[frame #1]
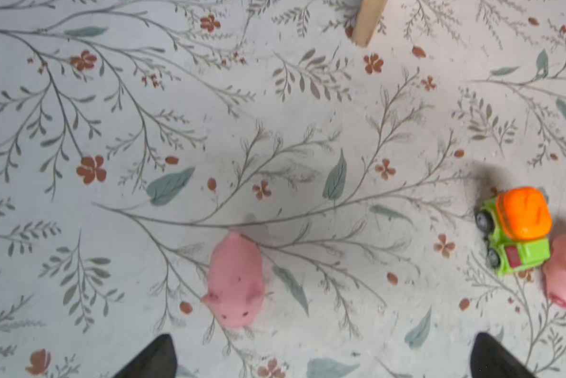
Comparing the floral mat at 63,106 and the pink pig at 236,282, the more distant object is the floral mat.
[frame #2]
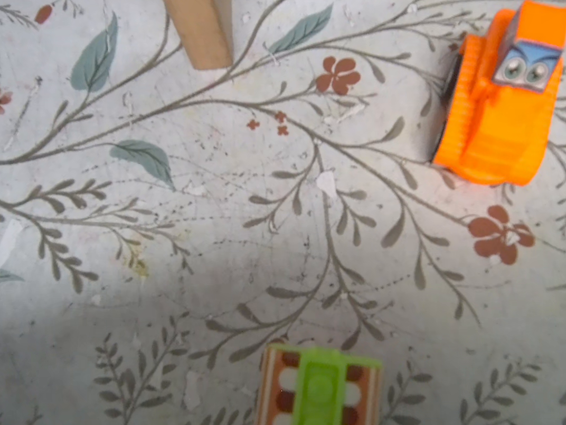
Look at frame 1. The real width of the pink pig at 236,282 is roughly 0.032 metres.
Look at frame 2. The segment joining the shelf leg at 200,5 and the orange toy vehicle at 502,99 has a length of 0.091 metres.
